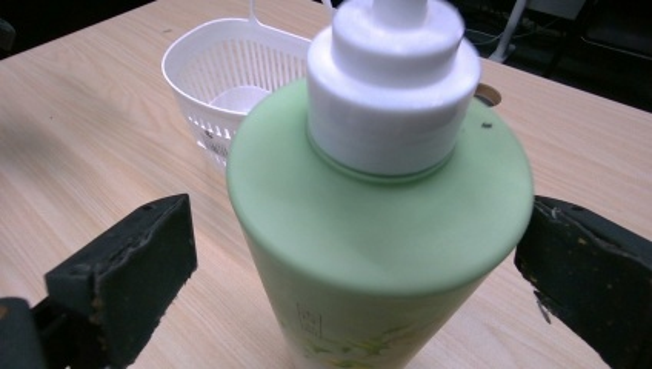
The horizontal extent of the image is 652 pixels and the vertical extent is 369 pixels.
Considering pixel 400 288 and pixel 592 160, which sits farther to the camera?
pixel 592 160

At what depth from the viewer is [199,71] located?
1.027ft

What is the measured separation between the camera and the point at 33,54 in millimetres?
467

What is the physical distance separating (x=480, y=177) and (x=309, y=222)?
0.140ft

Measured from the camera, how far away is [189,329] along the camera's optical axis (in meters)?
0.230

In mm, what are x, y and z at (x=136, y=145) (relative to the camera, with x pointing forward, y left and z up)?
(348, 198, 41)

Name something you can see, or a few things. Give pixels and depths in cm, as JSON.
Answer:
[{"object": "bottle", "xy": [375, 208], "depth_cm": 7.4}, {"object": "basket", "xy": [222, 85], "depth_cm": 34.3}]

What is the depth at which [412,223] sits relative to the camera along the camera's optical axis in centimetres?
7.3

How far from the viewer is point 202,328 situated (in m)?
0.231

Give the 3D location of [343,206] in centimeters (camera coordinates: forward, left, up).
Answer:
(7.5, -0.4, -0.5)

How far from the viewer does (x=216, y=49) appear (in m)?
0.317

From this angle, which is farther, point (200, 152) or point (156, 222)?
point (200, 152)

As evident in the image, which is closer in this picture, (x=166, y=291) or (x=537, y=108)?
(x=166, y=291)

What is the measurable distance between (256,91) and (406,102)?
0.318m

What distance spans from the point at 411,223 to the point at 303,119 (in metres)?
0.040

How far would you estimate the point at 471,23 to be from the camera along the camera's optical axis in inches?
71.82

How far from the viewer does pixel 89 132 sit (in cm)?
36.1

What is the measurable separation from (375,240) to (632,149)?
0.415 meters
